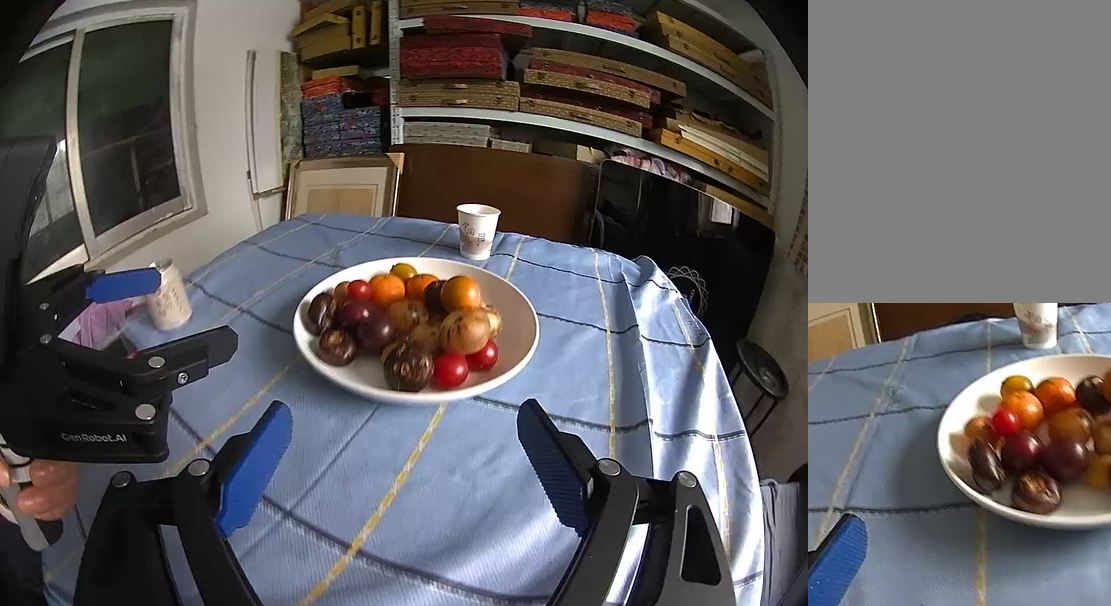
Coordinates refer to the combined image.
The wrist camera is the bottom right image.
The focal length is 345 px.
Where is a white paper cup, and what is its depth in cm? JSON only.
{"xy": [1035, 318], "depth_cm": 50.0}
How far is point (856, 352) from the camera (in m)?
0.635
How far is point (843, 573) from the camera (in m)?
0.093
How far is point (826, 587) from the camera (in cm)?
8.1
